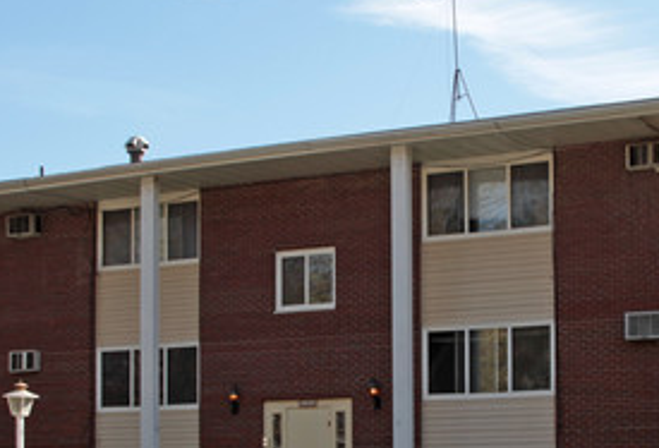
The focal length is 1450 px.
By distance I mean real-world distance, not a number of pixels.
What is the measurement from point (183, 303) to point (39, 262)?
357 cm

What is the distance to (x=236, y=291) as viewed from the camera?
26.0 metres

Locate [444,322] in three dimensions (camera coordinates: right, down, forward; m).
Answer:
(1.89, 1.61, 23.82)

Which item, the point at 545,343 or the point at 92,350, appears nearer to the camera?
the point at 545,343

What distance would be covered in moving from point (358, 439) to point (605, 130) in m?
6.61

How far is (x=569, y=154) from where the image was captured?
75.5 feet

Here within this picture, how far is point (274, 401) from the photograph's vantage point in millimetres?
25279

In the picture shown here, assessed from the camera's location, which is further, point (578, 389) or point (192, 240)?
point (192, 240)

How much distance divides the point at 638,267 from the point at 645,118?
90.7 inches

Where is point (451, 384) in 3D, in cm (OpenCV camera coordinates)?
(201, 264, 2373)

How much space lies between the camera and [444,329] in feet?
78.2

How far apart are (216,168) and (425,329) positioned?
4623 mm

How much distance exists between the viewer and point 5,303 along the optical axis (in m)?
28.8

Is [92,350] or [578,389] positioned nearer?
[578,389]

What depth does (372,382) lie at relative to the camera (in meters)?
24.2

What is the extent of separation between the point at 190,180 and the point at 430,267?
4.95 meters

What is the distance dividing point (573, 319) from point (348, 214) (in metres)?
4.56

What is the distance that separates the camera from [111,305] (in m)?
27.5

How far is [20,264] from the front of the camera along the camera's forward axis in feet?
94.2

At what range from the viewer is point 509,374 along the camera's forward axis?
75.9 ft

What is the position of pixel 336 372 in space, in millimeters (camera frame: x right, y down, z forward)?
(121, 2518, 24606)
